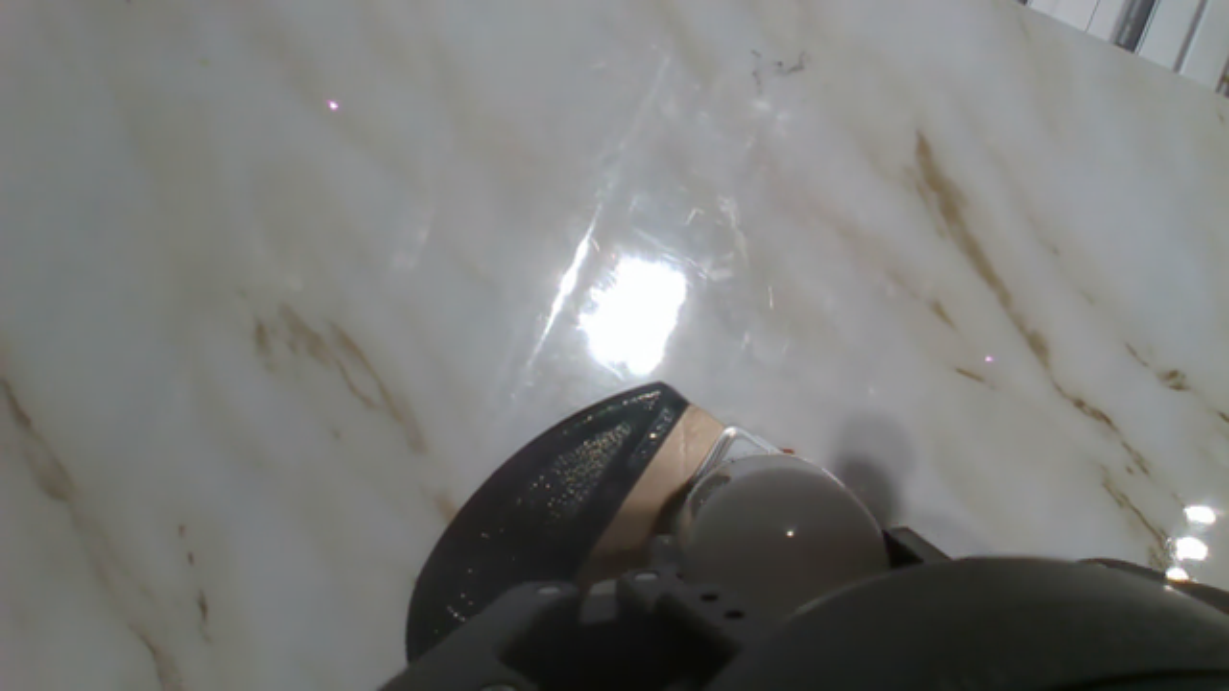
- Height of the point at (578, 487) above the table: 2.6 cm
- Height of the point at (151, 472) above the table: 0.0 cm
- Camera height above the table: 31.2 cm
